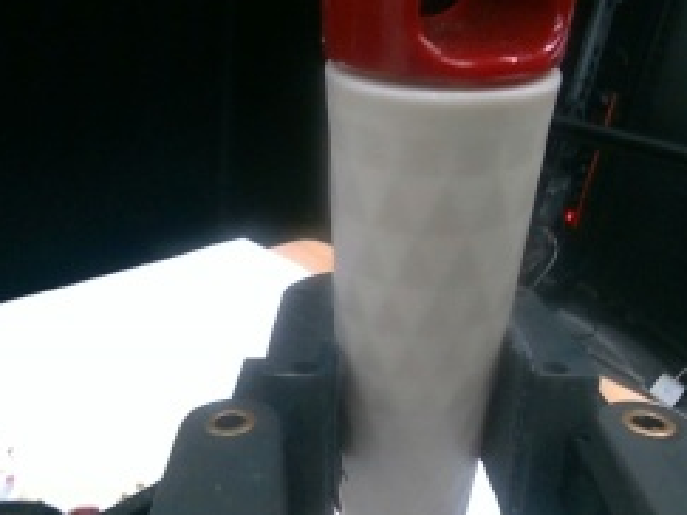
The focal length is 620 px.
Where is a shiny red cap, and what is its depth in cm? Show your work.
Location: (450, 18)
Edge pixels: (323, 28), (569, 28)
Size in pixels = 569 − 323 = 246 px
True size ≈ 2.6 cm
Depth = focal length × true size / size in pixels = 620 × 2.6 / 246 = 6.6 cm
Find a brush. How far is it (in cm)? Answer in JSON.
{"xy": [436, 278], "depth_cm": 7.2}
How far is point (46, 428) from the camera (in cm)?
36.6
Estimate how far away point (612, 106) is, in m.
1.793
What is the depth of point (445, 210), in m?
0.068
